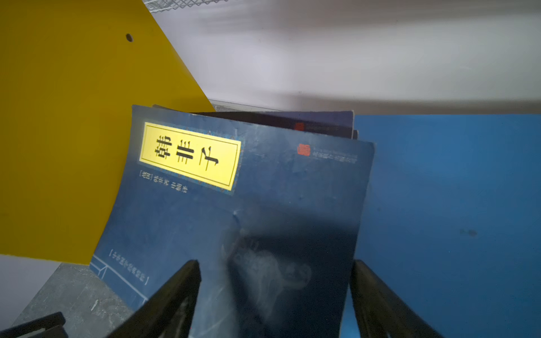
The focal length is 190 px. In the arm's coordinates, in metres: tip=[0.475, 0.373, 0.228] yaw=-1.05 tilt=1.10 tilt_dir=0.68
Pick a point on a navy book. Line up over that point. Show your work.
Navy book: at (241, 196)
Spot straight below the gripper: (274, 273)
Offset right in the image ≈ -0.017 m
Offset up in the image ≈ 0.039 m
Image right, in the arm's axes = (cos(yaw), sin(yaw)) = (cos(-1.05), sin(-1.05)) = (0.498, -0.867)
Image up, in the arm's axes = (-sin(yaw), cos(yaw)) = (0.867, 0.498)
Move = offset right * image right + offset up * image up = -0.017 * (0.498, -0.867) + 0.039 * (0.867, 0.498) = (0.025, 0.034) m
Target = tip + move = (0.475, 0.373) + (0.025, 0.034) = (0.500, 0.407) m
Length of the move = sqrt(0.025^2 + 0.034^2) = 0.042 m
Lined up before moving (within 0.02 m)? 0.042 >= 0.02, so no
